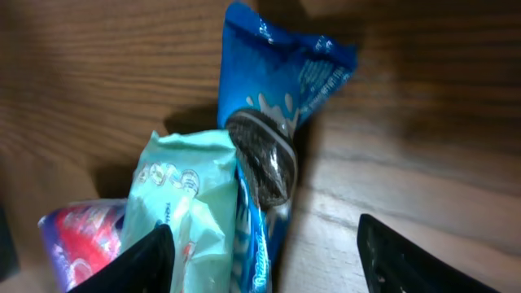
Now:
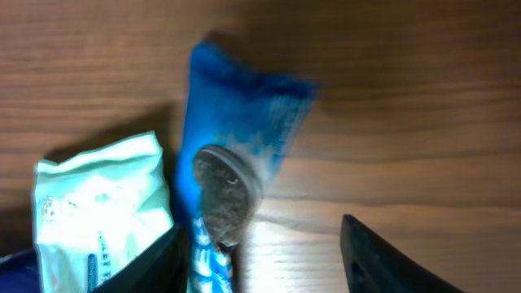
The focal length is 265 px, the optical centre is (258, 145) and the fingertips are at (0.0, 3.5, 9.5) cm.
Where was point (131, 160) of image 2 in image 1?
[210, 150]
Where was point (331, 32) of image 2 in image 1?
out of view
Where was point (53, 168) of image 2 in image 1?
[157, 140]
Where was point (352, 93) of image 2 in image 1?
out of view
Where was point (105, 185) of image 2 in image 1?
[185, 165]
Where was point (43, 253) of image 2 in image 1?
[130, 205]
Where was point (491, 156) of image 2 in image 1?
out of view
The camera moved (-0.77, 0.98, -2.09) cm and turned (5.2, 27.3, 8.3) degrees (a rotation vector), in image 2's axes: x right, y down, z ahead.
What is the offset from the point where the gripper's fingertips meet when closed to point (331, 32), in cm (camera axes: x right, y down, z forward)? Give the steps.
Match in image 1: out of view, so can't triangulate
Depth ≈ 13.6 cm
Right of the camera = (x - centre x) · depth / focal length = (331 - 258) · 13.6 / 265 = 3.7 cm
Down from the camera = (y - centre y) · depth / focal length = (32 - 145) · 13.6 / 265 = -5.8 cm
From the fingertips = (right, down, depth) - fingertips = (3.7, -5.8, 13.6) - (0.0, 3.5, 9.5) = (3.7, -9.3, 4.1) cm
If I closed now, would that point be between the fingertips? no
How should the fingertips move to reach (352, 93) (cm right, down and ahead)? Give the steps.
Match in image 1: out of view, so can't triangulate
Depth ≈ 14.2 cm
Right of the camera = (x - centre x) · depth / focal length = (352 - 258) · 14.2 / 265 = 5.0 cm
Down from the camera = (y - centre y) · depth / focal length = (93 - 145) · 14.2 / 265 = -2.8 cm
From the fingertips = (right, down, depth) - fingertips = (5.0, -2.8, 14.2) - (0.0, 3.5, 9.5) = (5.0, -6.3, 4.7) cm
If I closed now, would that point be between the fingertips? no
